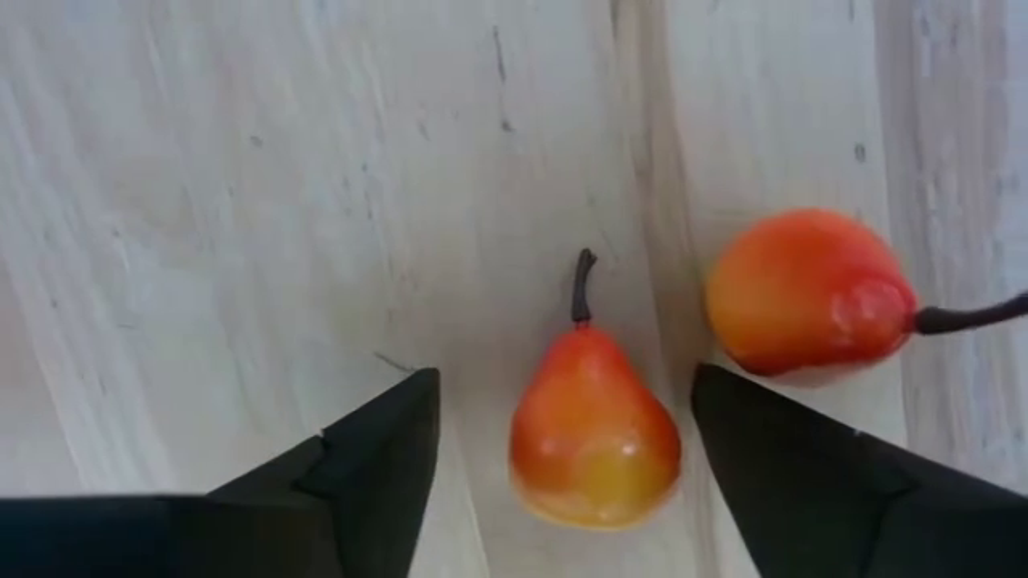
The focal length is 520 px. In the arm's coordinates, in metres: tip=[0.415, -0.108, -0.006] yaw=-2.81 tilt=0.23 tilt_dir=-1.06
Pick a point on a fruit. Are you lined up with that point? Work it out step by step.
Fruit: at (595, 432)
Spot straight below the gripper: (566, 384)
Offset right in the picture ≈ 0.003 m
Offset up in the picture ≈ 0.000 m
Picture right, in the arm's axes = (cos(yaw), sin(yaw)) = (cos(-2.81), sin(-2.81)) = (-0.946, -0.326)
Picture up, in the arm's axes = (-sin(yaw), cos(yaw)) = (0.326, -0.946)
Move = offset right · picture right + offset up · picture up = 0.003 · (-0.946, -0.326) + 0.000 · (0.326, -0.946) = (-0.003, -0.001) m
Goal = tip + move = (0.415, -0.108) + (-0.003, -0.001) = (0.412, -0.109) m
Length of the move = √((-0.003)² + (-0.001)²) = 0.003 m
Lined up (within 0.02 m)? 0.003 < 0.02, so yes
